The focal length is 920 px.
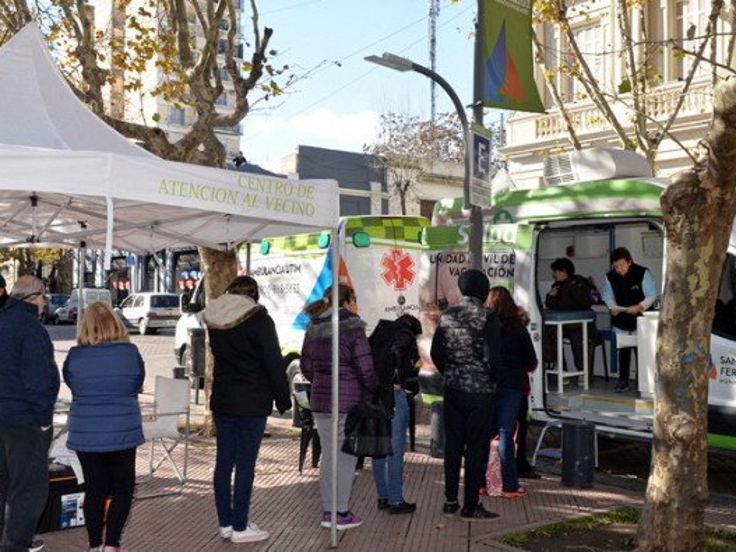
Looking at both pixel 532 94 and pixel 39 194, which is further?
pixel 532 94

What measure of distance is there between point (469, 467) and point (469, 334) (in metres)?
0.97

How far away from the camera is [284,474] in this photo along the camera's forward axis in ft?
27.9

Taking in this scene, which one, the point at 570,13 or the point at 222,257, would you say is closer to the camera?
the point at 222,257

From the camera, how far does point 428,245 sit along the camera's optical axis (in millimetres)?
10064

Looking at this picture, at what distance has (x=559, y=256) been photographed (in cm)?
1130

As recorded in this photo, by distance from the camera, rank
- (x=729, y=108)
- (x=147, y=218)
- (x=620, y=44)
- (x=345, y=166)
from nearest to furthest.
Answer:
1. (x=729, y=108)
2. (x=147, y=218)
3. (x=620, y=44)
4. (x=345, y=166)

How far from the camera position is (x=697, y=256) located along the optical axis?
542 cm

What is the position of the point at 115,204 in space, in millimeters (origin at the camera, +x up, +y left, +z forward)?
(517, 1837, 6641)

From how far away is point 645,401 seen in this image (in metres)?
8.17

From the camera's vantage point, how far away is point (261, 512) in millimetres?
7046

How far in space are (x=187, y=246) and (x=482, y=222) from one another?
286cm

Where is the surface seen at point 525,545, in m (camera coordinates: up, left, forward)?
(-1.78, -1.04, 6.11)

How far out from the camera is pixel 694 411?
547 cm

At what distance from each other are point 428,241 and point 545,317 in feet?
5.78

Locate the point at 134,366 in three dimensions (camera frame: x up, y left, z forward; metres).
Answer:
(-0.54, 1.38, 5.40)

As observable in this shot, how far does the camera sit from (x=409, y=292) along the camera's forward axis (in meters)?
12.0

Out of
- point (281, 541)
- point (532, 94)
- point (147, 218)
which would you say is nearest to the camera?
point (281, 541)

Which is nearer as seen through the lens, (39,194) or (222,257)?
(39,194)

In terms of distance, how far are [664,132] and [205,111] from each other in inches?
192

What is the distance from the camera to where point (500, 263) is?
29.9 feet

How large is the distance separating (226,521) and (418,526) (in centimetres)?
140

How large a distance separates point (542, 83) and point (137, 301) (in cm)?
1837
